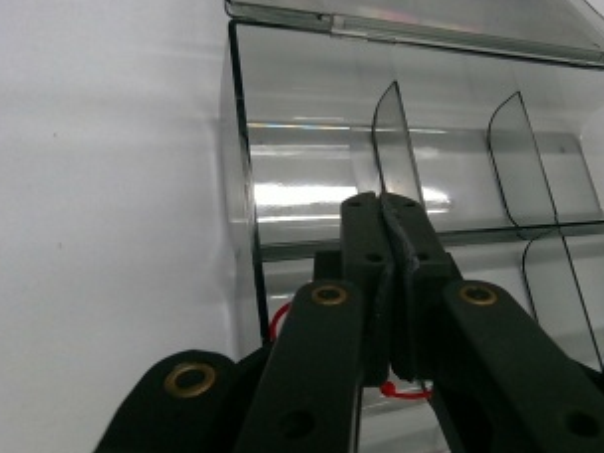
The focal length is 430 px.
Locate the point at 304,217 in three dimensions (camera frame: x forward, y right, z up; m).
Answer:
(0.158, 0.001, 0.003)

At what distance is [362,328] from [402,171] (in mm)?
98

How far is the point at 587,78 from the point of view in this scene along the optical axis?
0.168 m

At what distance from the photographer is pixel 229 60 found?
0.400 feet

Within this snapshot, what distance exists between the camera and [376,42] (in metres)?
0.137

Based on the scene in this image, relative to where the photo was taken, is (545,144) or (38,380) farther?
(545,144)

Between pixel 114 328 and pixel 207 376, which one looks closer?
pixel 207 376

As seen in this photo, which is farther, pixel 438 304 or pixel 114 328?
pixel 114 328

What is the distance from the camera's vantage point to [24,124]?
0.146m

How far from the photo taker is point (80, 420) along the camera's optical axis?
0.410 ft

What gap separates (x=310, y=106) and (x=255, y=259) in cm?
8.6

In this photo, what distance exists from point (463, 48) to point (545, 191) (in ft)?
0.210

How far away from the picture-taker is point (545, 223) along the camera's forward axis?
161 mm

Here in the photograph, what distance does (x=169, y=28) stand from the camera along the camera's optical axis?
0.169 metres

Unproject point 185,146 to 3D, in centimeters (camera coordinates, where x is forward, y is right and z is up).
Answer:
(15.7, -4.0, 2.8)

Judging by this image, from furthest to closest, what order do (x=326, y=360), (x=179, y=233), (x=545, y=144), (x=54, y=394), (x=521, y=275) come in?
(x=545, y=144) > (x=521, y=275) > (x=179, y=233) > (x=54, y=394) > (x=326, y=360)

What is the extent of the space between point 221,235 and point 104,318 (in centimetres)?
4.3

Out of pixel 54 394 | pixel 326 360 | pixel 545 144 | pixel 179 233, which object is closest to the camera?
pixel 326 360

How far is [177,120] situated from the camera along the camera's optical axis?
15.9cm

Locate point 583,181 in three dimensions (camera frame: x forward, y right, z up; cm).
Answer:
(19.8, 13.8, 2.2)

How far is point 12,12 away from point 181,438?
165 mm

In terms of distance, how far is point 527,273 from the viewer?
0.170 metres

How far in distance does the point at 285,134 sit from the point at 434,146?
0.066 meters
